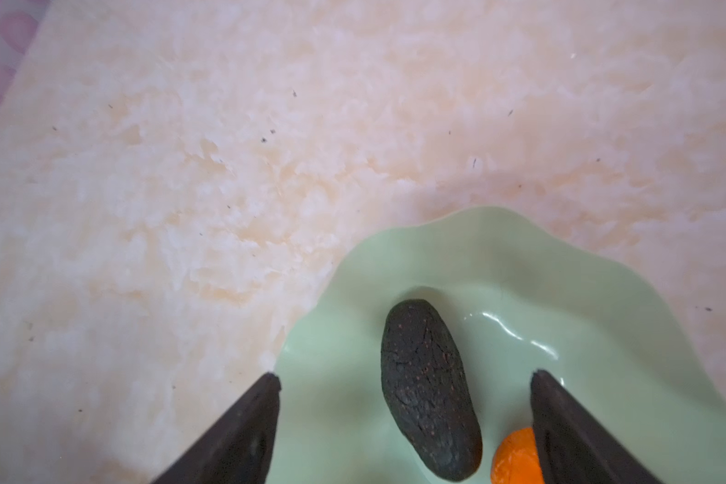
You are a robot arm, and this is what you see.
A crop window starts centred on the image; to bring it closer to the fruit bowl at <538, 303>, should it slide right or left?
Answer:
Right
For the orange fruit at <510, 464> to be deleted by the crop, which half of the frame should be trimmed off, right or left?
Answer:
Right
